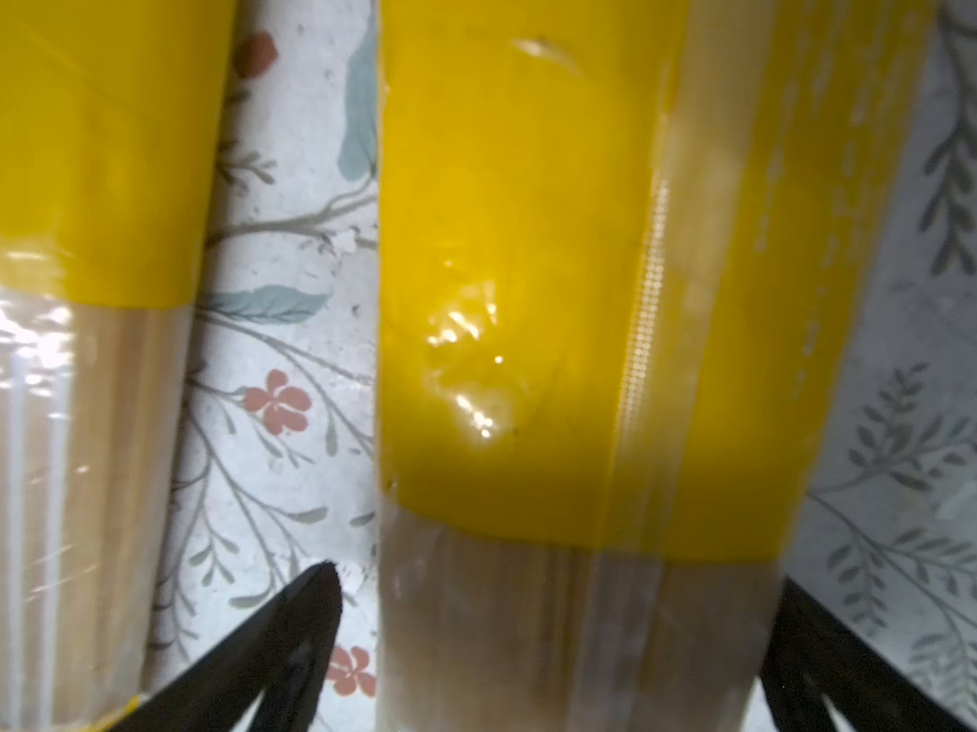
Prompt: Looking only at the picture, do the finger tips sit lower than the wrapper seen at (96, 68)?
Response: Yes.

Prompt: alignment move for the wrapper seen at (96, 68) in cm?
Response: Left: 6.7 centimeters, up: 9.6 centimeters.

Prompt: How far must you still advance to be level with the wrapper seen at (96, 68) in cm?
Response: 0.9 centimeters.

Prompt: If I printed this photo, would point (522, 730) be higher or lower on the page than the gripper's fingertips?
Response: Lower.

